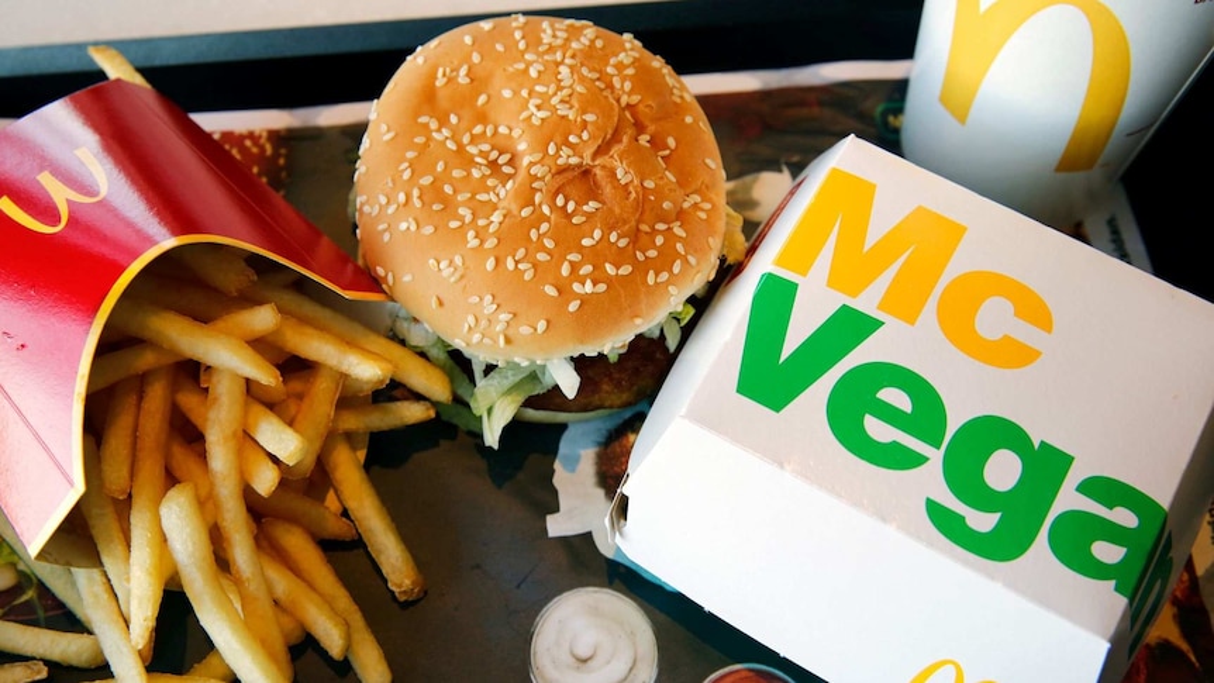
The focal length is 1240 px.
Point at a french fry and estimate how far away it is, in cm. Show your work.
Location: (149, 504)
Edge pixels: (141, 648), (155, 369)
Size in pixels = √((155 - 141)² + (648 - 369)²) = 279 px
Actual size ≈ 6.7 cm
Depth = focal length · actual size / size in pixels = 1240 · 6.7 / 279 = 29.8 cm
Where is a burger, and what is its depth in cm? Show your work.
Location: (542, 213)
Edge pixels: (504, 19), (580, 416)
Size in pixels = √((580 - 504)² + (416 - 19)²) = 404 px
Actual size ≈ 10.8 cm
Depth = focal length · actual size / size in pixels = 1240 · 10.8 / 404 = 33.1 cm
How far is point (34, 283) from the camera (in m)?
0.29
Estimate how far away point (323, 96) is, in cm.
42.3
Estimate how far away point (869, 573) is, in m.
0.28
